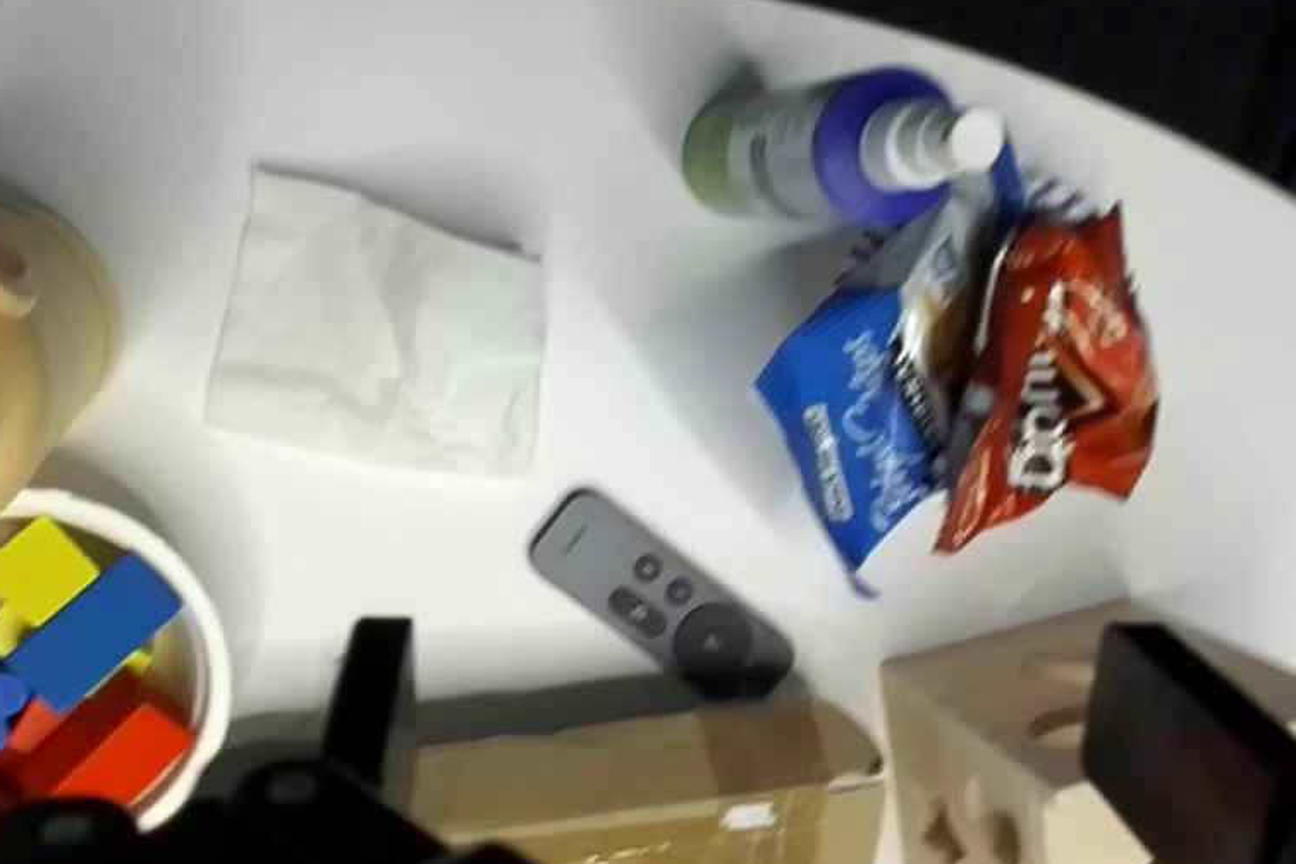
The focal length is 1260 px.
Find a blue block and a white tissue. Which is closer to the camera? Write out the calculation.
Blue block: pixel (95, 634), depth ≈ 46.3 cm
White tissue: pixel (379, 327), depth ≈ 51.3 cm
Depths: 46.3 < 51.3
Closer to the camera: blue block
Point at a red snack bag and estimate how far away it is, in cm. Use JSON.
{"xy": [1057, 385], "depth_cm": 50.6}
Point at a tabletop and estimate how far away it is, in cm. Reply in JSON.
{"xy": [361, 557], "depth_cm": 54.9}
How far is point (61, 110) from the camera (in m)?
0.482
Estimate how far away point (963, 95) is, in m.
0.560
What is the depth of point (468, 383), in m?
0.523
